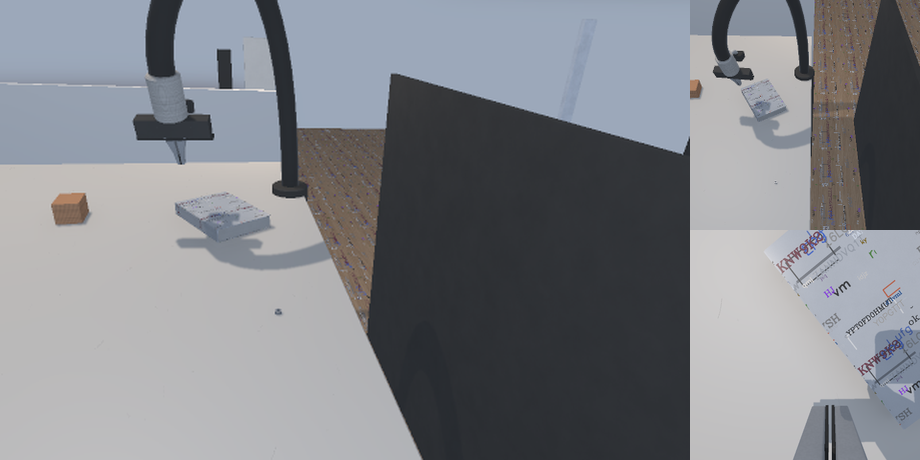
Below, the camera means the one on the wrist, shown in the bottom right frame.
gap between jaw tips and the book located at [899, 309]? [mm] No need to be exact. Around 131 millimeters to the book located at [899, 309].
